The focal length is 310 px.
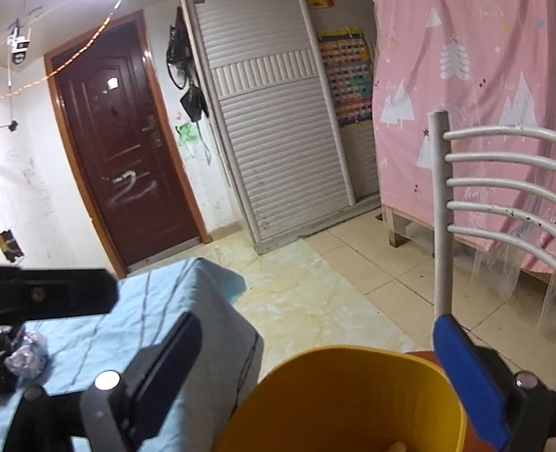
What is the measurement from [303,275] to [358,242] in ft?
1.39

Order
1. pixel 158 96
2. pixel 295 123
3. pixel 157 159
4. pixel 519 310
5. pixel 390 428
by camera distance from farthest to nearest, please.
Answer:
pixel 157 159 > pixel 158 96 > pixel 295 123 > pixel 519 310 > pixel 390 428

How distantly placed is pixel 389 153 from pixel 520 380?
1.47m

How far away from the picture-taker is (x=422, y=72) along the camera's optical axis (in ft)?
3.52

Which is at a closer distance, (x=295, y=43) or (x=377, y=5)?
(x=377, y=5)

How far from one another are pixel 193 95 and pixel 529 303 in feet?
6.63

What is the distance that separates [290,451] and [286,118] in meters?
1.80

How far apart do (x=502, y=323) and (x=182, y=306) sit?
46.08 inches

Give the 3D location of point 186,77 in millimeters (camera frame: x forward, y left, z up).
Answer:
(1712, 597, 932)

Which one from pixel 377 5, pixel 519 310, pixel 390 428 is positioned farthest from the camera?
pixel 377 5

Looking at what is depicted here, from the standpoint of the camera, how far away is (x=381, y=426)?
33.7 cm

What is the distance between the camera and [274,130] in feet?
6.07

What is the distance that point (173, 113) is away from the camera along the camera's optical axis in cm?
218.6

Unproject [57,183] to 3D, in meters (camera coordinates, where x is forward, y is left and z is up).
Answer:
(2.022, 1.836, 0.360)

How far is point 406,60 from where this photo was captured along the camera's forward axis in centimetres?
113.6

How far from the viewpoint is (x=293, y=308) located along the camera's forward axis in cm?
144.5

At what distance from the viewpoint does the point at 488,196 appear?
0.93 metres

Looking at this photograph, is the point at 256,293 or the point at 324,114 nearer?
the point at 256,293

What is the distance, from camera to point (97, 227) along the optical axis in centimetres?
222.7

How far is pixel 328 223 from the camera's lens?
6.988ft

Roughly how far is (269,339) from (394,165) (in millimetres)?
1005

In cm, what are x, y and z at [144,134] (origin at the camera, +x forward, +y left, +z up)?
(221.2, 108.0, 72.4)

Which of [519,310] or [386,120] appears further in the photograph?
[386,120]
